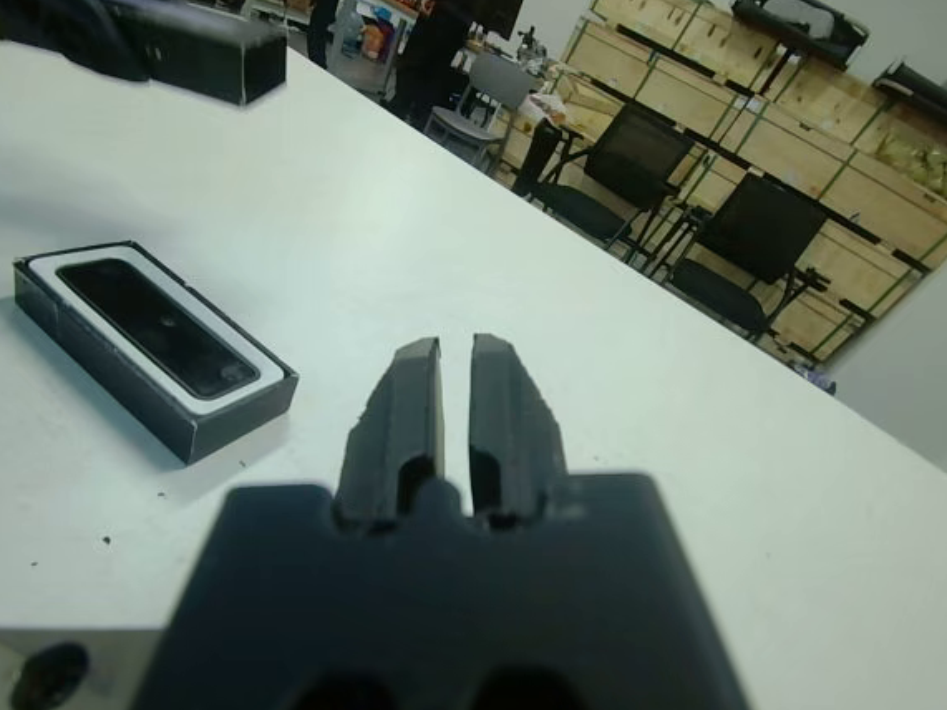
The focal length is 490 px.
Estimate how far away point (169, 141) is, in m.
0.361
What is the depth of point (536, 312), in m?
0.401
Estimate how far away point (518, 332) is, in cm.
36.0
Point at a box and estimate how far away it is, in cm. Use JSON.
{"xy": [123, 395], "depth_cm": 17.8}
